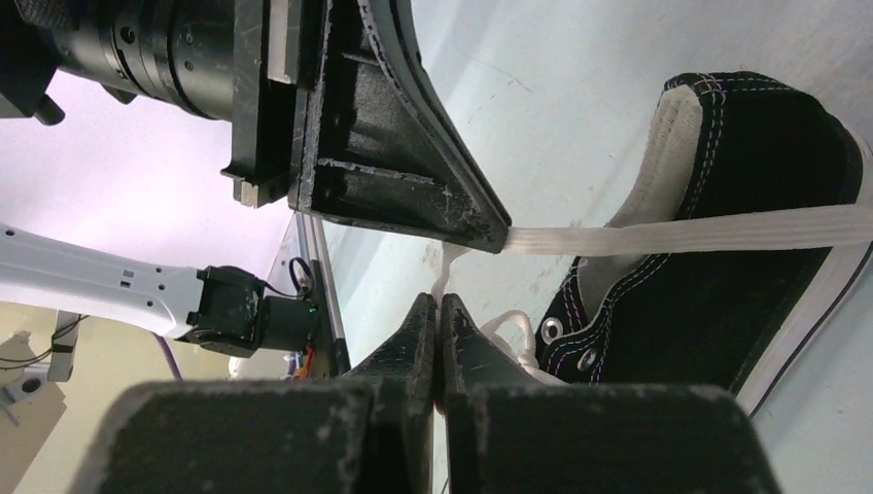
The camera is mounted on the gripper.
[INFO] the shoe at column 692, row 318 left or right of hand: right
